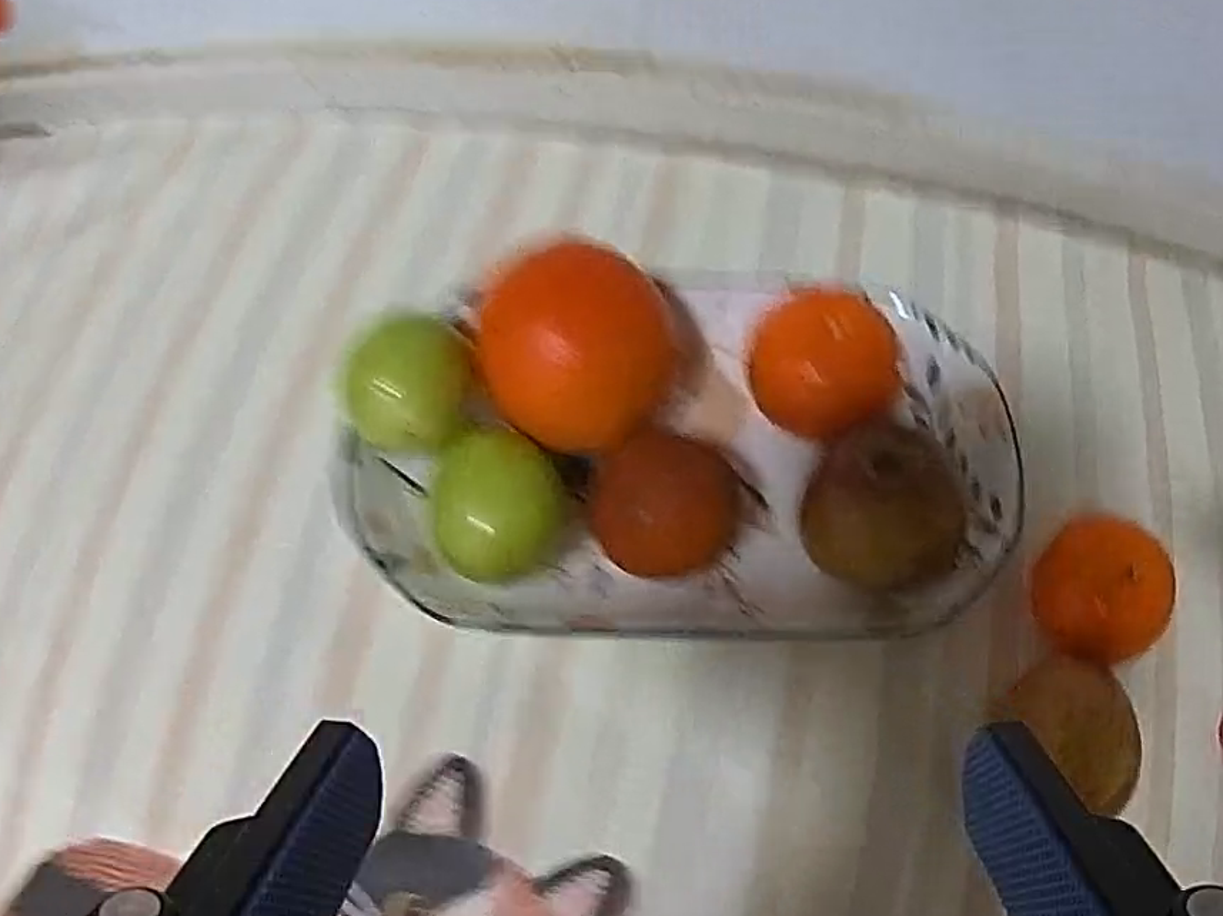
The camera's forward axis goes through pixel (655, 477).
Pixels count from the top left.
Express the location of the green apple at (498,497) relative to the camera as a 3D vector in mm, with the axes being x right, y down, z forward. [-59, 2, 304]
